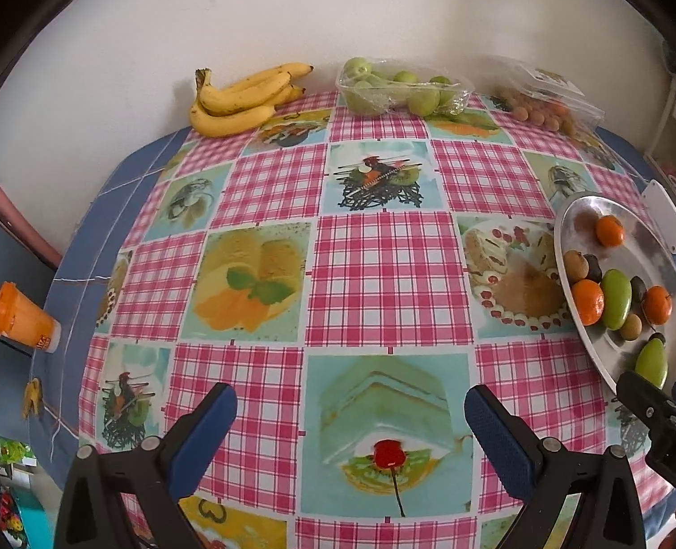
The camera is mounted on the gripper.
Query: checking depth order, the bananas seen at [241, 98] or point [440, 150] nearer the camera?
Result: Point [440, 150].
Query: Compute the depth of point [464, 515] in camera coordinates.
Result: 111 mm.
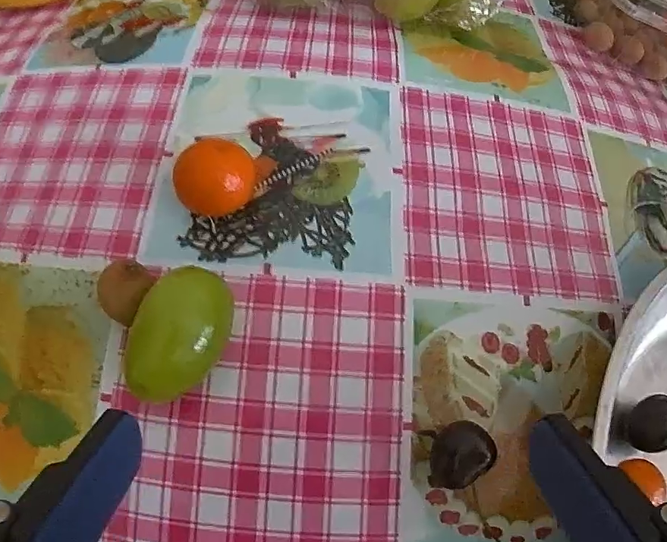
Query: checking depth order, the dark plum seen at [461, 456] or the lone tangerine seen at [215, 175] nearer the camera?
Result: The dark plum.
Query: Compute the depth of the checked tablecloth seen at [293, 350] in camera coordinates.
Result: 192 mm.
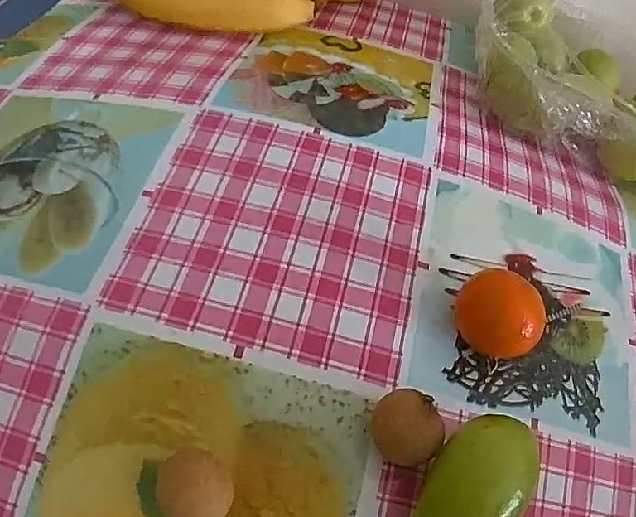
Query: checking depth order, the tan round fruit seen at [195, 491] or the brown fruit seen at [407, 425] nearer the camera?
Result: The tan round fruit.
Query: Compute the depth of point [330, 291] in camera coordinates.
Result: 208 mm.
